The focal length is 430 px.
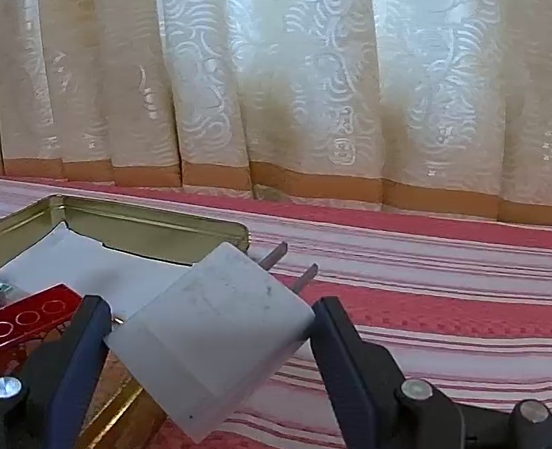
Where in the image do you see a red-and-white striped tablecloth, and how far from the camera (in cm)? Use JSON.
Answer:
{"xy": [514, 340], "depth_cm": 27.2}

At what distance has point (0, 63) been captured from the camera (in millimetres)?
478

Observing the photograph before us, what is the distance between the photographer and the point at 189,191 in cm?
52.3

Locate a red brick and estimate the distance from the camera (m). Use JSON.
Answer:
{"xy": [23, 323], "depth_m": 0.177}

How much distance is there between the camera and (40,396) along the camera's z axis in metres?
0.070

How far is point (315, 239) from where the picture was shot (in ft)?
1.381

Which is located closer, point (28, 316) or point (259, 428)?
point (28, 316)

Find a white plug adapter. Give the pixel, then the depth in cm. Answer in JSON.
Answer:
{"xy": [214, 337], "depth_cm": 10.5}

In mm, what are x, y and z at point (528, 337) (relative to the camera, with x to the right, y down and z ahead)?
(194, 87, 274)

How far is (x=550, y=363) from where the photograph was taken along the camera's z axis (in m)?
0.245

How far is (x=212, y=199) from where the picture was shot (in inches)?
19.96

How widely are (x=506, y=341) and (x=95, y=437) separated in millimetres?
272

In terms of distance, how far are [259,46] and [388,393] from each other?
1.477 feet

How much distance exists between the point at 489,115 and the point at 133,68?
1.373 ft

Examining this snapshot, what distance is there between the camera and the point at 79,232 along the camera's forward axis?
1.200 feet

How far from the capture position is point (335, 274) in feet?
1.186

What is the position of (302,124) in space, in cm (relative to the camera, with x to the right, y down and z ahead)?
(3.2, -11.3, 47.3)

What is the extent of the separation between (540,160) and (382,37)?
0.243 metres

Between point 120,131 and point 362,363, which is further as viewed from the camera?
point 120,131

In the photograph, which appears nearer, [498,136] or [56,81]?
[498,136]
